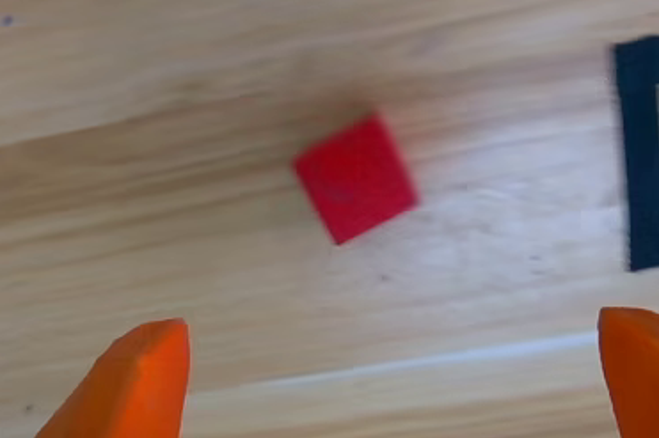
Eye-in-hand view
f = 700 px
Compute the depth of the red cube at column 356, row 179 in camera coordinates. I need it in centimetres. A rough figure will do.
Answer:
28 cm
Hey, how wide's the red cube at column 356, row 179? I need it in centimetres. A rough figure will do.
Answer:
4 cm
